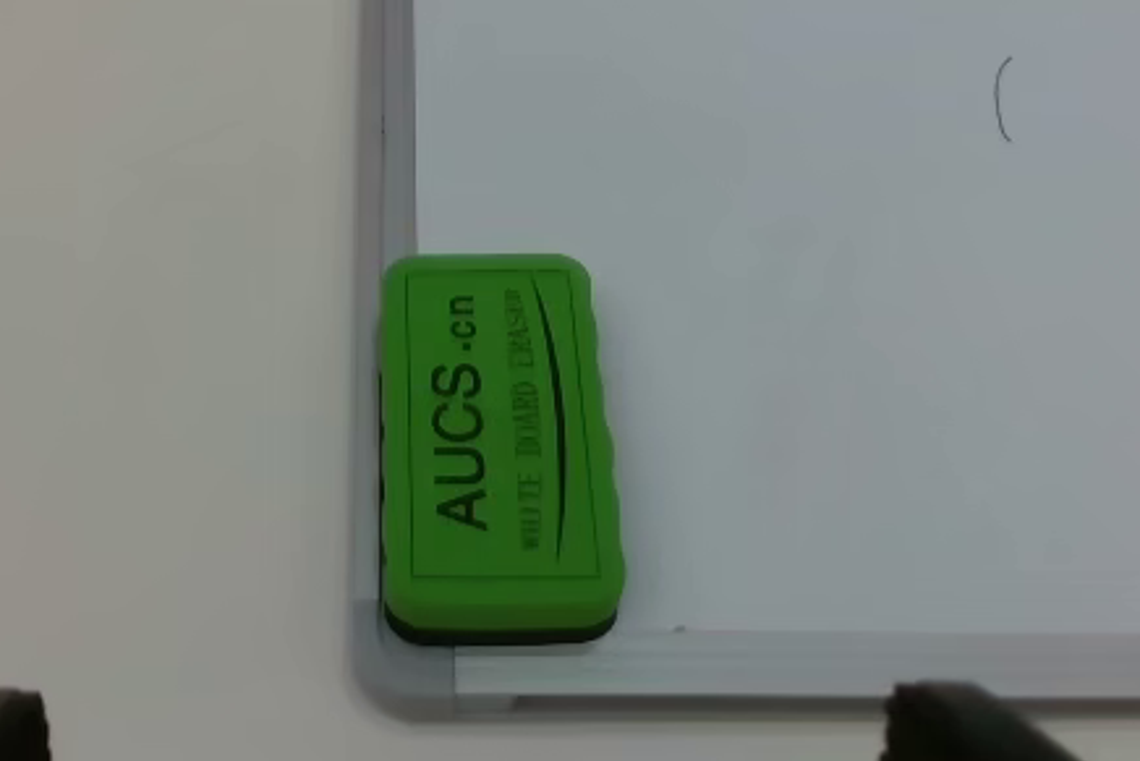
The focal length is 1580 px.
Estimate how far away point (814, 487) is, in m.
0.403
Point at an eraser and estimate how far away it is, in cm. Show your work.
Pixel: (495, 448)
Opposite edges: (380, 448), (610, 448)
Span in pixels = 610 - 380 = 230 px
Real span ~ 5.5 cm
Distance = focal length * real span / span in pixels = 1580 * 5.5 / 230 = 37.8 cm
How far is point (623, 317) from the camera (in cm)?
43.4
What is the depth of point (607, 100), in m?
0.483
